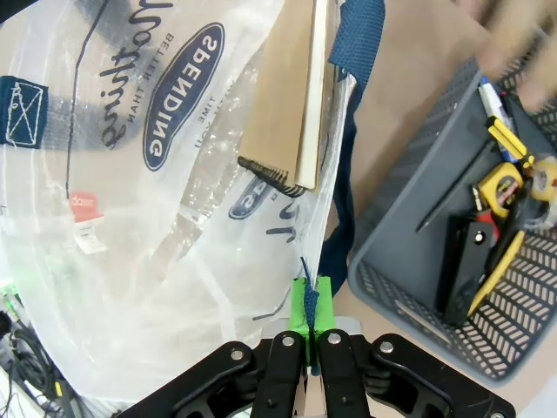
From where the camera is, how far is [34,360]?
0.635m

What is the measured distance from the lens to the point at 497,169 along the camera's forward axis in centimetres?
29.6

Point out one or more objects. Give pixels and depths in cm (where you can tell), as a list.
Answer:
- pen (497, 100): 28.9 cm
- bag (282, 96)
- yellow tape measure (508, 178): 29.0 cm

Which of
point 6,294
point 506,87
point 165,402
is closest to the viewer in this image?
point 165,402

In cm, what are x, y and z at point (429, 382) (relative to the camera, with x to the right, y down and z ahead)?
(4.5, 4.7, 7.5)

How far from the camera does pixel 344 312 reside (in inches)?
13.71

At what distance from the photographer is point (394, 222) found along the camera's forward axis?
0.331 meters

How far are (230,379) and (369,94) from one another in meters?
0.326

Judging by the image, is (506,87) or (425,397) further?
(506,87)

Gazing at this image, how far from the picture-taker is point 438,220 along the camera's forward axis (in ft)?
1.056

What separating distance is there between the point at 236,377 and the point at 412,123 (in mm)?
323

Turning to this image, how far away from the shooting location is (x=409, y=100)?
31.8cm

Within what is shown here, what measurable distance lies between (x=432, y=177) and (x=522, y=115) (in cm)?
16.0

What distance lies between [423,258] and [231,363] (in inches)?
11.77

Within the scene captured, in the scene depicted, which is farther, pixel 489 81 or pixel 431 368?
pixel 489 81

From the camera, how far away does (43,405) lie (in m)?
0.635

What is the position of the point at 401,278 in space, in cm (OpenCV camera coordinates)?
(14.4, 6.7, 33.4)

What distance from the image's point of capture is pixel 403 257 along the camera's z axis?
1.090ft
